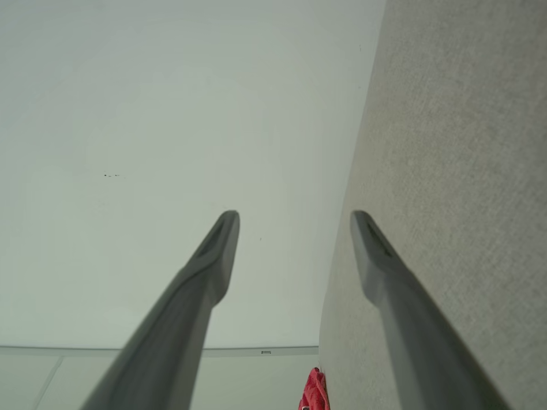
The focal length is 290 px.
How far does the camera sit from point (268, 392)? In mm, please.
1020
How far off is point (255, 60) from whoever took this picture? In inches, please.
20.5
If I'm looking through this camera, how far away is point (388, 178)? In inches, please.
11.0
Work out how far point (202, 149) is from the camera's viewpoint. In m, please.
0.629
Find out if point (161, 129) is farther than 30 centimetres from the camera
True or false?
True
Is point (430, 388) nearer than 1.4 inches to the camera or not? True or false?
False
